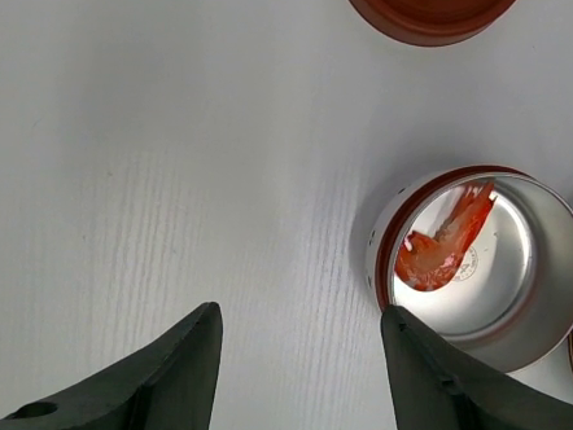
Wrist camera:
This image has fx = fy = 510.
How much is the distance from the spot at pixel (144, 161) to the spot at pixel (221, 156) (cm)?
Answer:
4.4 centimeters.
How far from the camera would you say the spot at pixel (144, 92) is (cm)?
Answer:
29.4 centimeters.
At what distance from the camera does the spot at pixel (503, 329) appear (cm)?
Answer:
29.6 centimeters.
The spot at pixel (221, 156) is how far from the camera (cm)?
Answer:
29.9 centimeters.
Distance of the spot at pixel (144, 161) from the lens (cm)?
Answer:
29.7 centimeters.
Using depth, how far is the spot at pixel (144, 92) from the spot at pixel (170, 321) (cm)?
Answer:
13.4 centimeters.
How far does the camera sit from the spot at pixel (170, 321) (cm)?
Answer:
30.4 centimeters.
